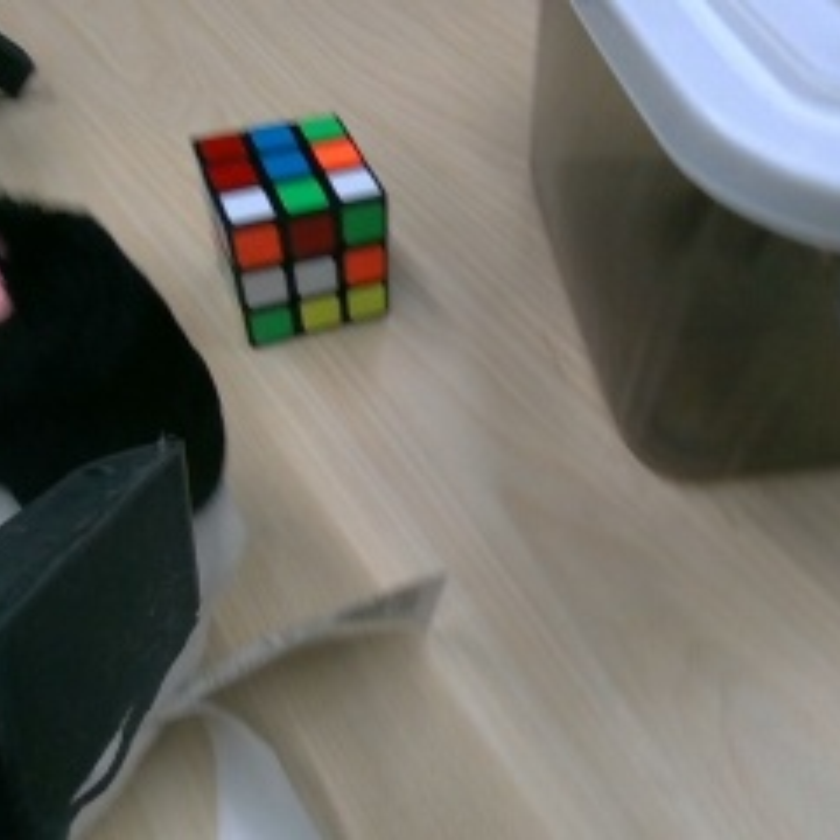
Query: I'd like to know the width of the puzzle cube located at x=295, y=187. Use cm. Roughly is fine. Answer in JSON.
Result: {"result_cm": 6}
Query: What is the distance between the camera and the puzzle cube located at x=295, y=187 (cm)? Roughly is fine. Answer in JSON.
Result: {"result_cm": 26}
